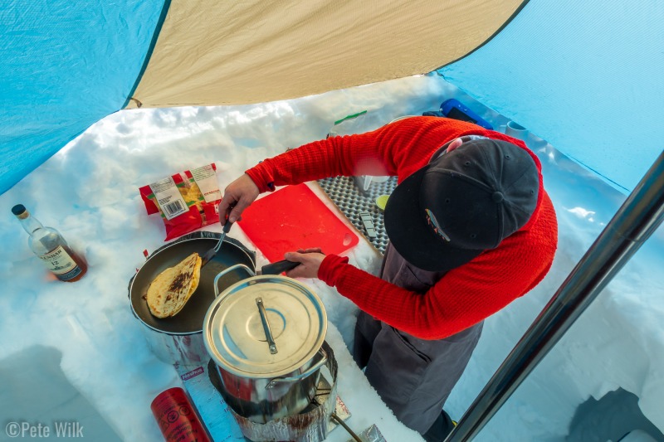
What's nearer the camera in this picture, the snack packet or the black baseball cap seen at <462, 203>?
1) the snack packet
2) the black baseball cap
2)
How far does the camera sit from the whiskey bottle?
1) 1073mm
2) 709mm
1)
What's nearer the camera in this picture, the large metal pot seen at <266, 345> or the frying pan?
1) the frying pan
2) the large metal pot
2)
